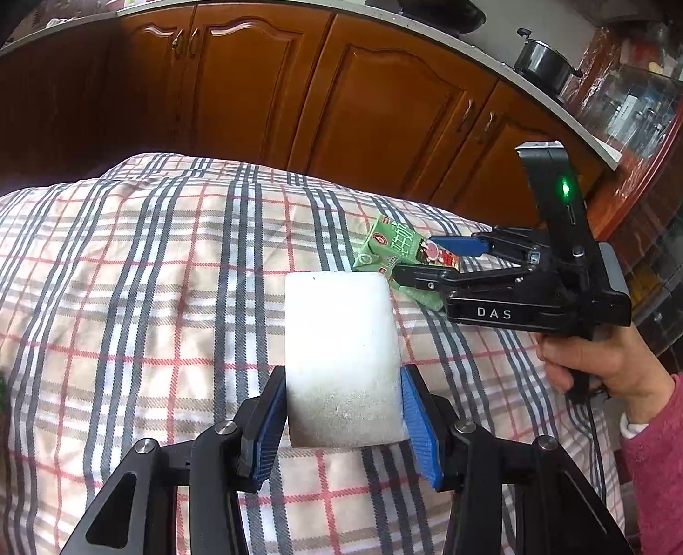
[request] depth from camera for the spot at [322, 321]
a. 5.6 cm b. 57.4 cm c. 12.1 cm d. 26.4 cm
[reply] c
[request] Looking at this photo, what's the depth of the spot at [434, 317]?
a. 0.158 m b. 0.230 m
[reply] b
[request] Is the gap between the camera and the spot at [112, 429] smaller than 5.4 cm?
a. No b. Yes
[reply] a
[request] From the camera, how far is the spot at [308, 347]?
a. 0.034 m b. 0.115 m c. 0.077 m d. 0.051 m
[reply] b
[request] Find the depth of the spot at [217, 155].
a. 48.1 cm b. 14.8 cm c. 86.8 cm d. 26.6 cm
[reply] c
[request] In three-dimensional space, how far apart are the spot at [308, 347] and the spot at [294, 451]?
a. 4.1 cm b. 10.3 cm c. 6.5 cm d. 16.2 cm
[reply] c
